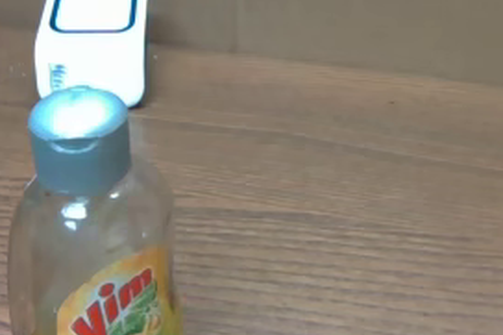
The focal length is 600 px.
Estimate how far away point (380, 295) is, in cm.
34.7
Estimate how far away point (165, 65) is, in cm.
61.3
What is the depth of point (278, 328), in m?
0.32
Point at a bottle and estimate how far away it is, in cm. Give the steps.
Location: (93, 298)
Edges: (9, 258), (170, 250)
Size in pixels = sqrt((170 - 9)^2 + (258 - 250)^2) = 161 px
Real size ≈ 5.5 cm
Depth = focal length * real size / size in pixels = 600 * 5.5 / 161 = 20.5 cm
